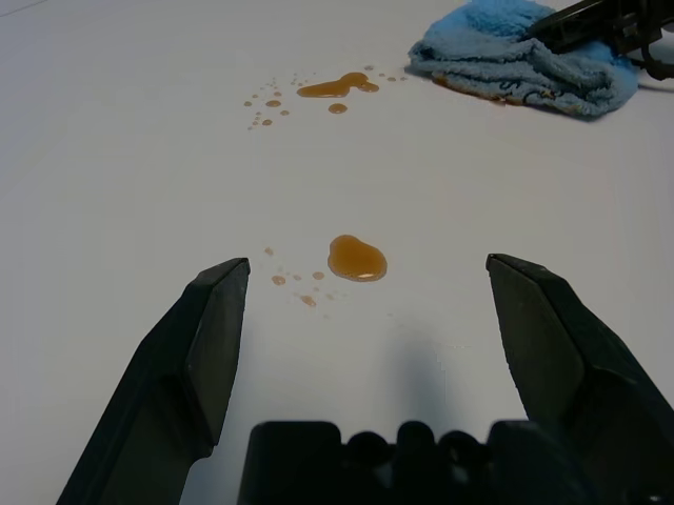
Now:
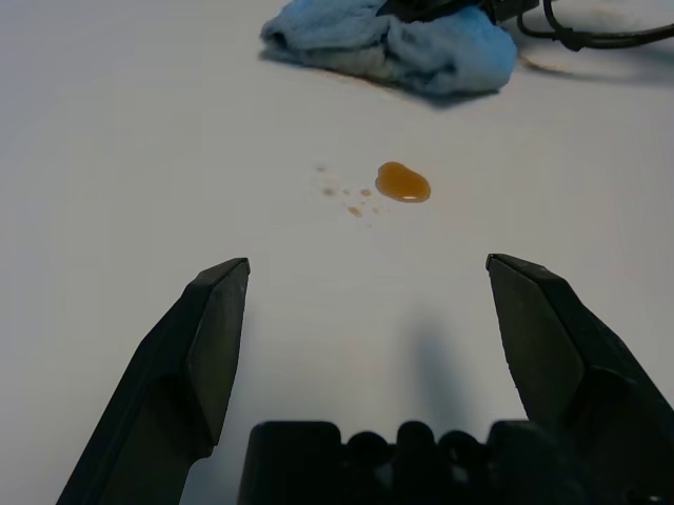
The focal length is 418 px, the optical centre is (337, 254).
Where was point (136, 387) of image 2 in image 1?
on the gripper
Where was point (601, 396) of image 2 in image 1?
on the gripper
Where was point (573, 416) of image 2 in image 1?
on the gripper
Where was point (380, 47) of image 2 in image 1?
moved
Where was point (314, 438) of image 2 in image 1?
on the gripper
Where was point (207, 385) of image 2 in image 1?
on the gripper
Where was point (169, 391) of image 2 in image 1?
on the gripper
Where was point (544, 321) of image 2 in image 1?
on the gripper
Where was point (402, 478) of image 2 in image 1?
on the gripper
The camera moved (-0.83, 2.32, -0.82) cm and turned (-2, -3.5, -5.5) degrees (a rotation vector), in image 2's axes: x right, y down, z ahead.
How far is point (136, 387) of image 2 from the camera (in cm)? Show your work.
Same point in image 1: it moves with the camera, so can't triangulate
Estimated depth ≈ 6.8 cm
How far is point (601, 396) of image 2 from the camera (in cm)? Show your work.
Same point in image 1: it moves with the camera, so can't triangulate
Estimated depth ≈ 8.1 cm
